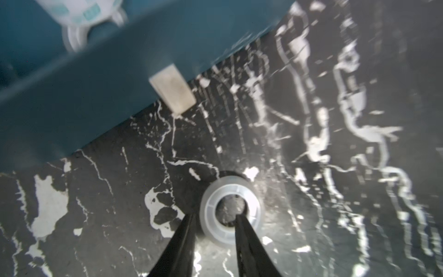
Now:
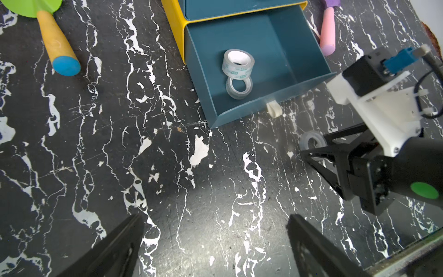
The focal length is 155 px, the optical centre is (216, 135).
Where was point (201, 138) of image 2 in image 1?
[47, 179]
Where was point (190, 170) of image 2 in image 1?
[35, 247]
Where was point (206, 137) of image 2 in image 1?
[59, 177]
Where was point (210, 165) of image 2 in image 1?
[77, 231]
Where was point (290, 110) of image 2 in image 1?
[248, 74]
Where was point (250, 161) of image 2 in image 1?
[161, 206]
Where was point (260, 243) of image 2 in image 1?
out of view
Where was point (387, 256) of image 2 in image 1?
out of view
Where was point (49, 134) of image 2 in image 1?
out of view
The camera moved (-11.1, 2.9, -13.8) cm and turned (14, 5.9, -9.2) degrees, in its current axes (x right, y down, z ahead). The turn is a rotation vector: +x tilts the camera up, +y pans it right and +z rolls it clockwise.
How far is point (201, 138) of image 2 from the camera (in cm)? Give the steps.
Same point in image 1: (47, 179)
Lens distortion: small
With the camera's turn undone = (47, 179) rotated by (-14, -5.9, 9.2) degrees = (-21, 196)
Shift in x = -21 - 201 = -222 px
Pixels from centre = -21 - 216 = -237 px
Depth = (focal length * move right - pixels from centre * move ahead) / shift = (155 * (-11.1) - (-237) * (-13.8)) / (-222) = (-1720.5 - 3270.6) / (-222) = -4991.1 / (-222) = 22.5 cm
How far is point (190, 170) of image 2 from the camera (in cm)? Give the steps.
Same point in image 1: (35, 247)
Lens distortion: small, but non-square pixels can throw off triangulation
Depth by eye: about 21.4 cm
